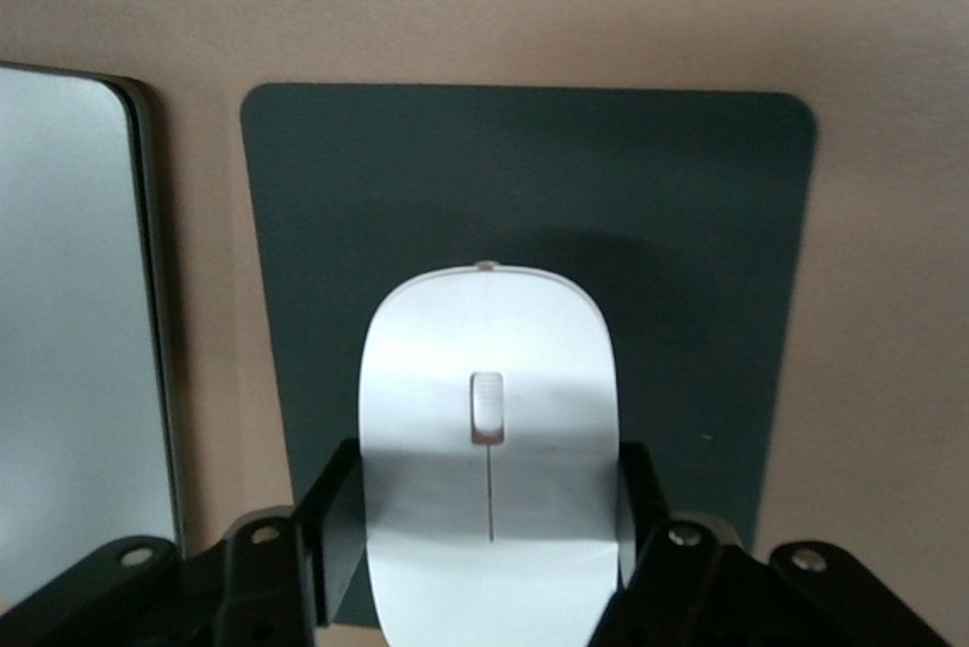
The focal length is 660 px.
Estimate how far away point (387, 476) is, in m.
0.14
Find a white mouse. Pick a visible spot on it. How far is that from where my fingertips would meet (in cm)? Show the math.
Where the fingertips would meet: pixel (491, 495), depth ~ 16.4 cm
White mouse: pixel (487, 396), depth ~ 13.9 cm
Forward = object depth - fingertip depth = 13.9 - 16.4 = -2.5 cm
Right of the fingertips ~ 0.1 cm
Down from the fingertips ~ -3.1 cm
Distance = sqrt(forward**2 + right**2 + down**2) = sqrt((-2.5)**2 + 0.1**2 + (-3.1)**2) = 4.0 cm
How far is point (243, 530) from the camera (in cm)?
11.5
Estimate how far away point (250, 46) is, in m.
0.18
